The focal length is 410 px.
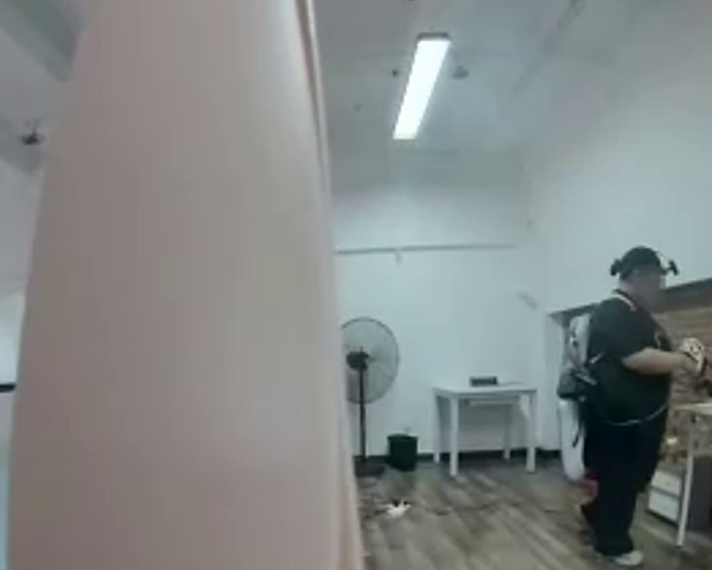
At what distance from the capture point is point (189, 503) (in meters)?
0.054

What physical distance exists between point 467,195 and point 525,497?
282.8 cm

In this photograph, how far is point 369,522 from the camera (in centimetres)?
241.6

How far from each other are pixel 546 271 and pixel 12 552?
452.9 cm

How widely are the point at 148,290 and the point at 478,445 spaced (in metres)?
4.421

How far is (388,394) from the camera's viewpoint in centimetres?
396.3

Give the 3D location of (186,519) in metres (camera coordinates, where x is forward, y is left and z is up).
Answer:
(0.053, 0.024, -0.036)

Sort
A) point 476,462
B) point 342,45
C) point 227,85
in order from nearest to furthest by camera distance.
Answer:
point 227,85, point 342,45, point 476,462

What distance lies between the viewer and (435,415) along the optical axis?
3966 millimetres

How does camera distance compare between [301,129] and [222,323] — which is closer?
[222,323]

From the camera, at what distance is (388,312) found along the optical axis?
4.106 m

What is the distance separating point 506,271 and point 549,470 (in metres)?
1.906

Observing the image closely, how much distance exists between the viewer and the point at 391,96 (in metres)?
3.709

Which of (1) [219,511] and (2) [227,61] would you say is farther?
(2) [227,61]

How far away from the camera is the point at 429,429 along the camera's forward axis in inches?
154.83

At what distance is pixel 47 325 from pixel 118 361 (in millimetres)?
15

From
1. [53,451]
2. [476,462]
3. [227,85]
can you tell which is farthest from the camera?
[476,462]

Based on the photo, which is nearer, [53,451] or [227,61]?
[53,451]

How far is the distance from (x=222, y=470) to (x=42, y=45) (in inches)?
142.78

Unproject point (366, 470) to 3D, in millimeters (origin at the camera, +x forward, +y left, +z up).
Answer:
(3608, -168, -1669)

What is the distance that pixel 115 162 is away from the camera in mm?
73

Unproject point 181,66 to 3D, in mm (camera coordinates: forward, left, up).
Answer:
(88, 37, 53)

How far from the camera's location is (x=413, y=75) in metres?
2.680
